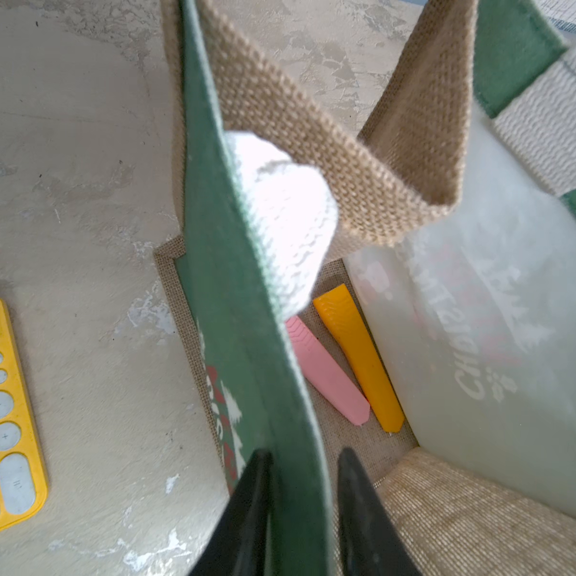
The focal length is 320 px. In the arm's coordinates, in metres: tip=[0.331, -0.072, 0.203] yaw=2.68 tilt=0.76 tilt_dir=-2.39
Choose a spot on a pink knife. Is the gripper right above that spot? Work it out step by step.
Pink knife: at (319, 366)
Where the gripper would land: (236, 397)
Offset right in the image ~ 0.070 m
Offset up in the image ~ 0.024 m
Image right, in the arm's axes = (cos(yaw), sin(yaw)) = (cos(2.68), sin(2.68)) = (-0.895, 0.445)
Image up, in the arm's axes = (-sin(yaw), cos(yaw)) = (-0.445, -0.895)
Move = offset right * image right + offset up * image up = 0.070 * (-0.895, 0.445) + 0.024 * (-0.445, -0.895) = (-0.073, 0.010) m
Target = tip + move = (0.331, -0.072) + (-0.073, 0.010) = (0.258, -0.062) m
Length of the move = sqrt((-0.073)**2 + 0.010**2) = 0.074 m
Lined up (within 0.02 m)? 0.074 >= 0.02, so no
